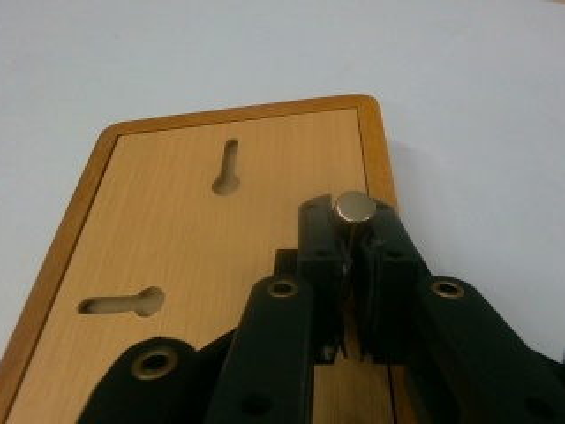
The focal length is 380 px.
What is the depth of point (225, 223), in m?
0.113
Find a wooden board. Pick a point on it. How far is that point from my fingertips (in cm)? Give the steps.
Where the fingertips would meet: pixel (334, 241), depth ≈ 11.2 cm
Wooden board: pixel (152, 234), depth ≈ 11.7 cm
Ahead = object depth - fingertip depth = 11.7 - 11.2 = 0.5 cm
Right of the fingertips ≈ -5.5 cm
Down from the fingertips ≈ -0.2 cm
Total distance = √(ahead² + right² + down²) = √(0.5² + (-5.5)² + (-0.2)²) = 5.5 cm
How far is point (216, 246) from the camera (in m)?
0.107
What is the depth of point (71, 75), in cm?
23.4
